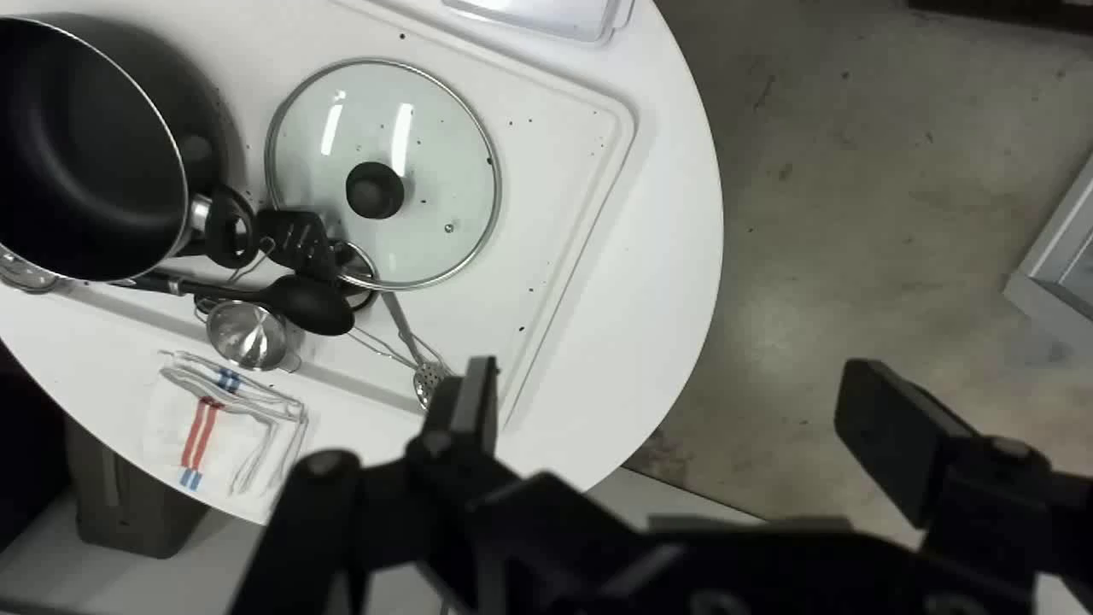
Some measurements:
Q: Find the true width of the black knob at (373,182). I need it in mm. Roughly is fine.
A: 56 millimeters
Q: How much distance separates the camera from the lid at (377,148)? I need it in mm. Roughly is fine.
A: 641 millimeters
Q: Give me the depth of the pot at (119,202). I need it in mm. Roughly is fine.
A: 678 millimeters
Q: What is the depth value of the black knob at (373,182)? I need it in mm. Roughly is fine.
A: 602 millimeters
